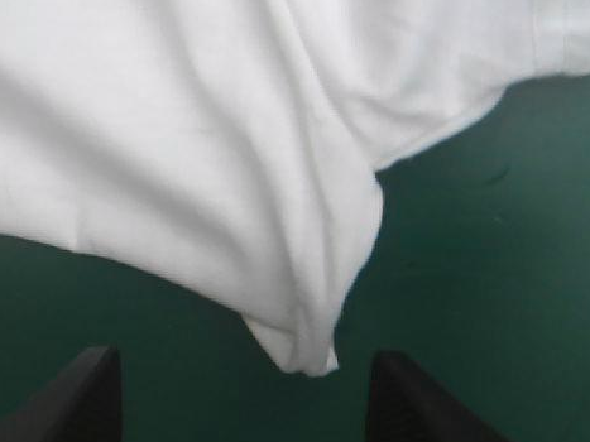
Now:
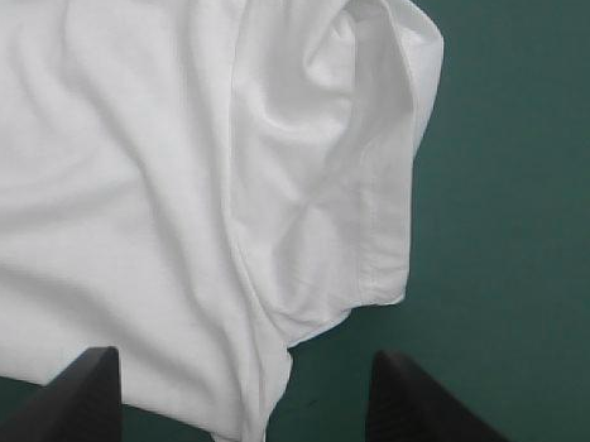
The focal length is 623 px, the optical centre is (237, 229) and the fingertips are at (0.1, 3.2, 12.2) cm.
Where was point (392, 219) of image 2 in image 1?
out of view
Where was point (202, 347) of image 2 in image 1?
[223, 174]
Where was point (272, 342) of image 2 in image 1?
[345, 163]
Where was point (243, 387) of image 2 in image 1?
[293, 247]
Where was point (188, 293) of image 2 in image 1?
[195, 77]
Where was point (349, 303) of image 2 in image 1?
[507, 73]
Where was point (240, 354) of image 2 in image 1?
[287, 187]
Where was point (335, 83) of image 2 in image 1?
out of view
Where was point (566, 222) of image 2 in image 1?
out of view
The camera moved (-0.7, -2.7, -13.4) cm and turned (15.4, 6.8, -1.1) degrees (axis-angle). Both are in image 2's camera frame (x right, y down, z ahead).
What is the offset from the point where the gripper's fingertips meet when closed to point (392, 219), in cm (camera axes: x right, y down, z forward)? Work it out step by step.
Match in image 1: out of view, so can't triangulate
Estimated depth ≈ 29.7 cm
Right of the camera = (x − centre x) × depth ÷ focal length = (392 − 237) × 29.7 ÷ 623 = 7.4 cm
Down from the camera = (y − centre y) × depth ÷ focal length = (219 − 229) × 29.7 ÷ 623 = -0.5 cm
From the fingertips = (right, down, depth) − fingertips = (7.4, -0.5, 29.7) − (0.1, 3.2, 12.2) = (7.3, -3.7, 17.5) cm
Between the fingers? no
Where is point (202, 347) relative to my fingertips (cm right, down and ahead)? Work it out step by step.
Match in image 1: (223, 174)
Lens distortion: small
With the camera's turn undone = (223, 174) rotated by (-15.4, -6.8, 1.1) degrees = (147, 342)
Disparity in x = 147 − 202 = -55 px
Pixels from centre = 147 − 237 = -90 px
Depth = (focal length × move right − pixels from centre × move ahead) ÷ disparity = (623 × (-0.7) − (-90) × (-13.4)) ÷ (-55) = (-436.1 − 1206) ÷ (-55) = -1642.1 ÷ (-55) = 29.9 cm
Right of the camera = (x − centre x) × depth ÷ focal length = (202 − 237) × 29.9 ÷ 623 = -1.7 cm
Down from the camera = (y − centre y) × depth ÷ focal length = (347 − 229) × 29.9 ÷ 623 = 5.7 cm
From the fingertips = (right, down, depth) − fingertips = (-1.7, 5.7, 29.9) − (0.1, 3.2, 12.2) = (-1.8, 2.5, 17.7) cm
Between the fingers? no
